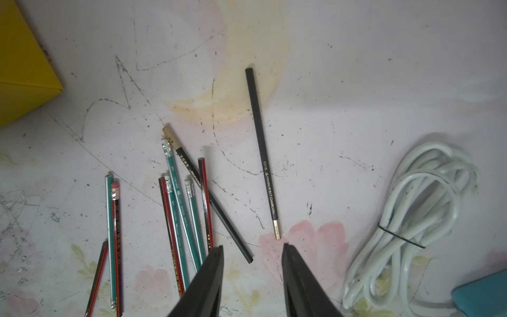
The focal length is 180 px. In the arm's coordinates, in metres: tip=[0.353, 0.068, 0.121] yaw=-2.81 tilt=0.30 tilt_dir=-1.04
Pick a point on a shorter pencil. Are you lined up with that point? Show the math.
Shorter pencil: pixel (103, 256)
Where the gripper would land: (257, 186)
Offset right in the picture ≈ -0.201 m
Offset up in the picture ≈ -0.096 m
Picture right, in the arm's axes = (cos(yaw), sin(yaw)) = (cos(-2.81), sin(-2.81)) = (-0.946, -0.326)
Picture up, in the arm's axes = (-sin(yaw), cos(yaw)) = (0.326, -0.946)
Move = offset right × picture right + offset up × picture up = -0.201 × (-0.946, -0.326) + (-0.096) × (0.326, -0.946) = (0.159, 0.156) m
Goal = tip + move = (0.353, 0.068) + (0.159, 0.156) = (0.512, 0.224) m
Length of the move = √(0.159² + 0.156²) = 0.223 m
Lined up (within 0.02 m)? 0.223 ≥ 0.02, so no
